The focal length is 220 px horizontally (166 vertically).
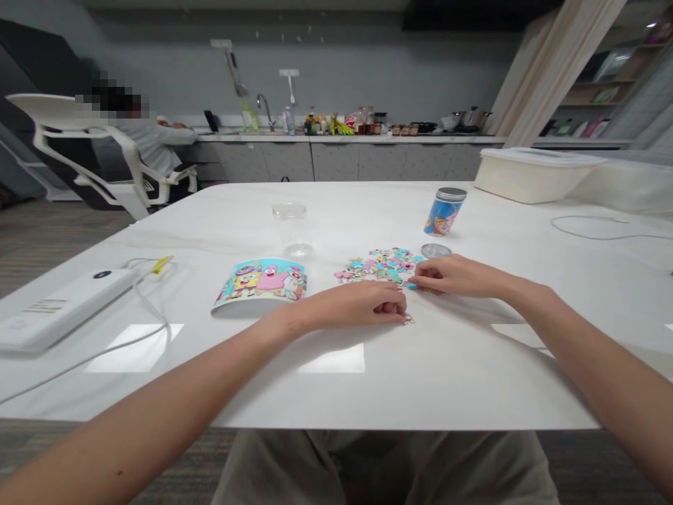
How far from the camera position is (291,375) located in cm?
22.3

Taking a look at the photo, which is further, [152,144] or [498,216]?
[152,144]

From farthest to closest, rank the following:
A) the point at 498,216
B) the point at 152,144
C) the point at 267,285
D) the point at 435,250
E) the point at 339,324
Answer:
the point at 152,144, the point at 498,216, the point at 435,250, the point at 267,285, the point at 339,324

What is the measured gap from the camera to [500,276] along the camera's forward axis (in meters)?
0.246

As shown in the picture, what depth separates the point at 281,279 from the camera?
312 mm

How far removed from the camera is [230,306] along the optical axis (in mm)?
294

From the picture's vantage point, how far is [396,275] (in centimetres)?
35.4

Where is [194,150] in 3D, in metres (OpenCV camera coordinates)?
(-1.228, -1.176, 1.961)

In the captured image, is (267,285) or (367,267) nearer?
(267,285)

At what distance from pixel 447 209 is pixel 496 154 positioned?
1.488 feet

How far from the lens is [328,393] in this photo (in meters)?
0.204

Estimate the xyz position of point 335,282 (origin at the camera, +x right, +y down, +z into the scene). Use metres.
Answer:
(-0.002, 0.064, 0.346)

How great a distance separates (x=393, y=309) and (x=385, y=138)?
2056mm

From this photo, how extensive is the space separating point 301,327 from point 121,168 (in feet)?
6.466

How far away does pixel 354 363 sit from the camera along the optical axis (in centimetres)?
22.8

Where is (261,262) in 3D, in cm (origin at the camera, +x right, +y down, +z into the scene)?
(-11.5, 2.1, 34.2)

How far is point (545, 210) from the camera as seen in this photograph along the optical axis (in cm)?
56.2

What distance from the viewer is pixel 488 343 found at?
24.4 cm

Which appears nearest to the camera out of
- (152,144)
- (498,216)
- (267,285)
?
(267,285)

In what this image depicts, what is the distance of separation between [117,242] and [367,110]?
82.98 inches

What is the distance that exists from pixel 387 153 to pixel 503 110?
1053 millimetres

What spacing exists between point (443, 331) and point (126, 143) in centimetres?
189.7
